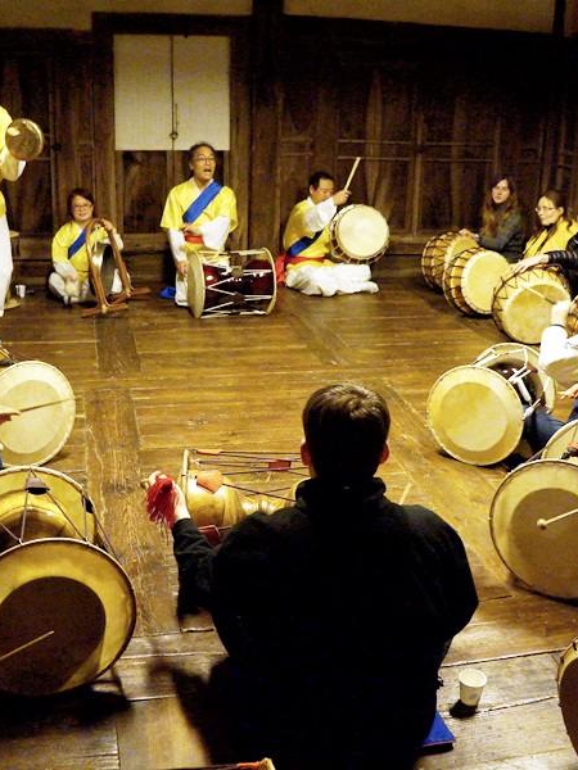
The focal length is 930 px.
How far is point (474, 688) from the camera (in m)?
2.68
